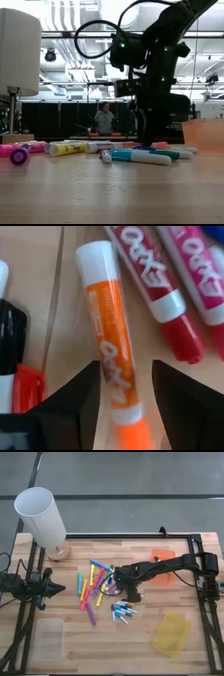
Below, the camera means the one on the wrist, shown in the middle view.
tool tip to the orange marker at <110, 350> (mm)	20
